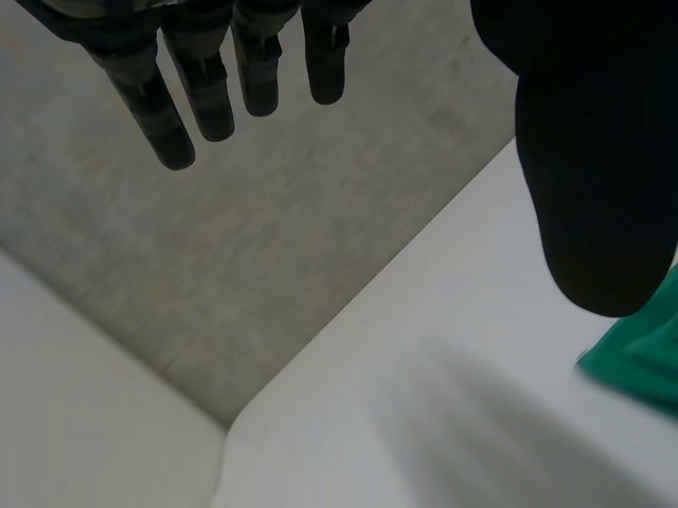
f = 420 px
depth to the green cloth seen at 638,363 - 228 millimeters
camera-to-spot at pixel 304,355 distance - 644 millimeters
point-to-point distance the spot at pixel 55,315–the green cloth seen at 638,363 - 643 millimeters
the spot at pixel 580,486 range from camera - 206 millimeters
